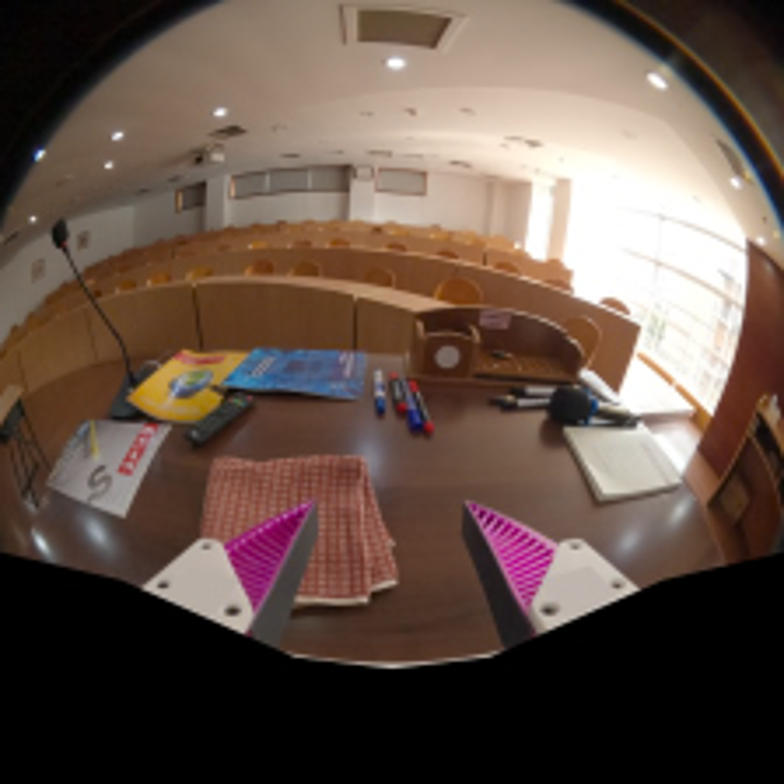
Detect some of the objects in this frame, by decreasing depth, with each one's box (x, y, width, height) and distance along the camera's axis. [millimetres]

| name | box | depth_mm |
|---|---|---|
| wooden chair | [245, 259, 28, 17] | 2883 |
| wooden chair | [287, 259, 35, 17] | 2764 |
| wooden chair | [434, 276, 49, 28] | 2492 |
| wooden chair | [364, 266, 32, 21] | 2467 |
| wooden chair | [564, 315, 38, 53] | 1845 |
| blue book | [224, 350, 144, 49] | 620 |
| wooden desk organizer | [410, 308, 174, 77] | 596 |
| black microphone | [550, 388, 90, 39] | 525 |
| yellow book | [130, 350, 118, 74] | 520 |
| marker pen | [402, 378, 22, 52] | 505 |
| black remote control | [186, 392, 66, 52] | 452 |
| white notebook | [564, 427, 118, 73] | 430 |
| red checkered cloth | [200, 455, 199, 151] | 269 |

